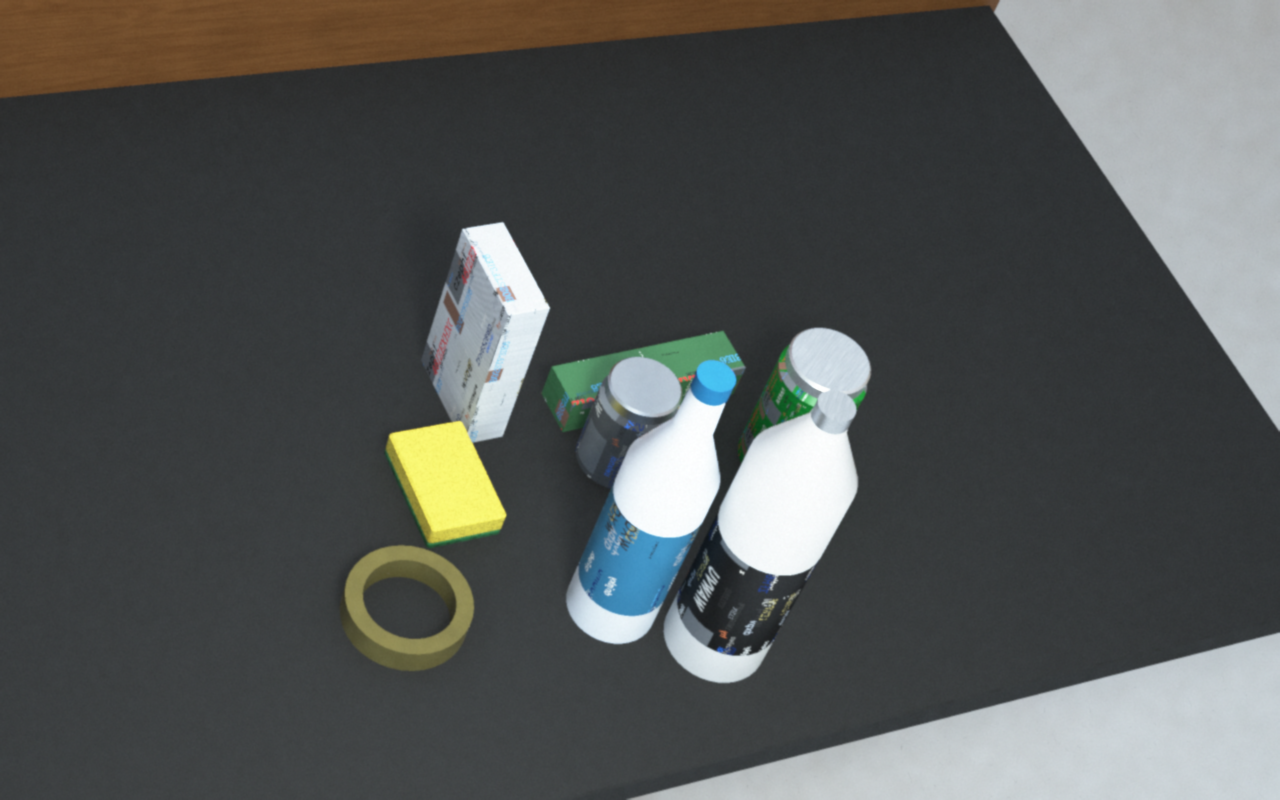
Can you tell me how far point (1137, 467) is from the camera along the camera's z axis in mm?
2253

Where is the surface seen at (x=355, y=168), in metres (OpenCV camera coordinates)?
(-0.265, -0.215, 2.222)

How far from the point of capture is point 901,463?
7.131 ft

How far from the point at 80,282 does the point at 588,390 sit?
445mm

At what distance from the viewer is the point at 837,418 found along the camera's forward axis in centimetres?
175.3

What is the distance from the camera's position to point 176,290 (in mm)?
2070

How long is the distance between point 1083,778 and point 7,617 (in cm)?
152.3

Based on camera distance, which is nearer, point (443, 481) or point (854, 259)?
point (443, 481)

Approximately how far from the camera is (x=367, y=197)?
7.226 feet

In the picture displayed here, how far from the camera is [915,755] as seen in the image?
286.2 centimetres

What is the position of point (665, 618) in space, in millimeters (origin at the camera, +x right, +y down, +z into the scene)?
(21, 182, 1988)

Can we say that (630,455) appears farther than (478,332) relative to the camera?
No

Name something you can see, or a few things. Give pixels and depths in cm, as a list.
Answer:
- jar [625, 414]: 198.8 cm
- sponge [444, 484]: 198.0 cm

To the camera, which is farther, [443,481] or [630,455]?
[443,481]

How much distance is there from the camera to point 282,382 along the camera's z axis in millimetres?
2037

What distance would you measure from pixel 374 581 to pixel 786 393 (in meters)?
0.384

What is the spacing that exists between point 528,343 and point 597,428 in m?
0.104

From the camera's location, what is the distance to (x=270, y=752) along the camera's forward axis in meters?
1.807
